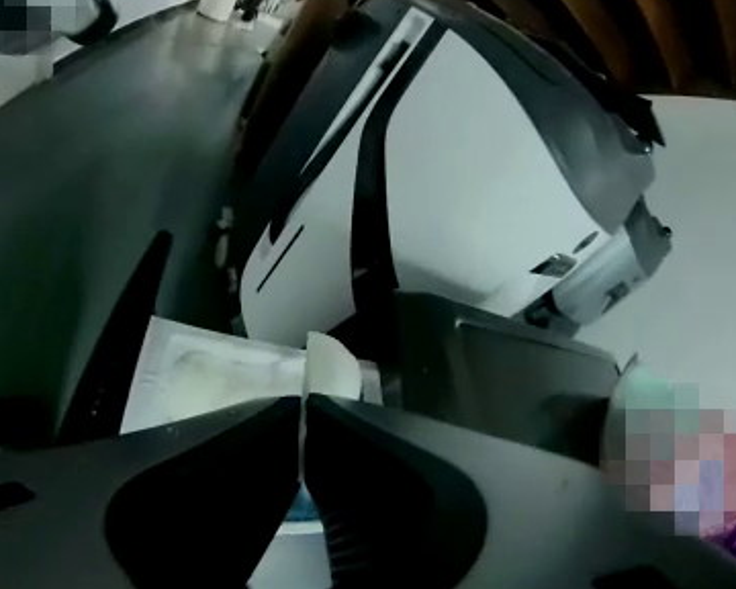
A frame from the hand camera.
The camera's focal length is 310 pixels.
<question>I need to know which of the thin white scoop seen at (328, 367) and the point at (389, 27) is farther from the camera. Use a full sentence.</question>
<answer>When the thin white scoop seen at (328, 367) and the point at (389, 27) are compared by camera distance, the farther is the point at (389, 27).</answer>
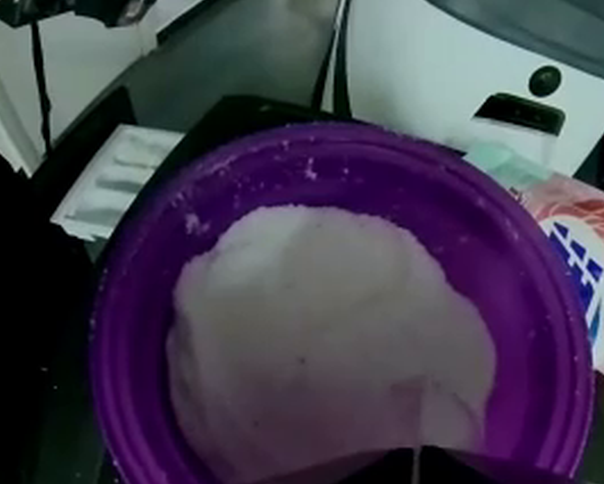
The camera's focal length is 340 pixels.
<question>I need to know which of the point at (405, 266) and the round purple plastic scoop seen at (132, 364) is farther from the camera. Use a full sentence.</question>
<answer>When the point at (405, 266) and the round purple plastic scoop seen at (132, 364) are compared by camera distance, the farther is the point at (405, 266).</answer>
